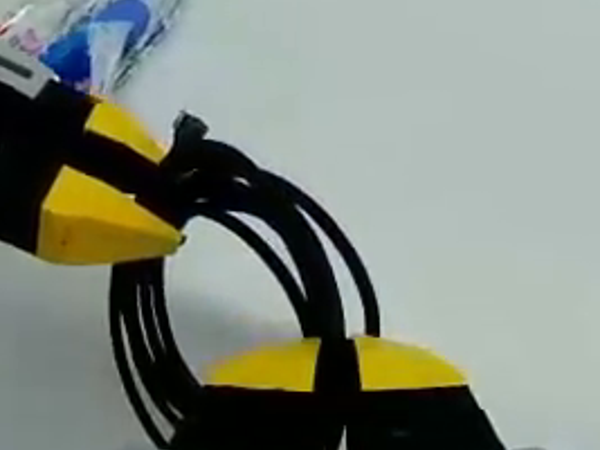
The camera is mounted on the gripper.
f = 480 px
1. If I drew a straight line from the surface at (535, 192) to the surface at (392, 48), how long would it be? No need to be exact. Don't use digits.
one hundred forty-one millimetres
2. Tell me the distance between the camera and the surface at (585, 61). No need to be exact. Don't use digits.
two hundred fifty-four millimetres
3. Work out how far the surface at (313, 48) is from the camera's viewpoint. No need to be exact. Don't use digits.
three hundred eighteen millimetres
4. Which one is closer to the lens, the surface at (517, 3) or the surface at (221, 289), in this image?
the surface at (221, 289)
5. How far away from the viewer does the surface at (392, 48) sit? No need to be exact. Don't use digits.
three hundred millimetres
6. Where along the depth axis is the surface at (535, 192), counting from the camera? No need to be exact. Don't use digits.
two hundred twenty-seven millimetres
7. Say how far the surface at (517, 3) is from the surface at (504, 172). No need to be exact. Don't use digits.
one hundred fifty millimetres
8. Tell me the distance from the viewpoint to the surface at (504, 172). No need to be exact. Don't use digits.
two hundred thirty-seven millimetres
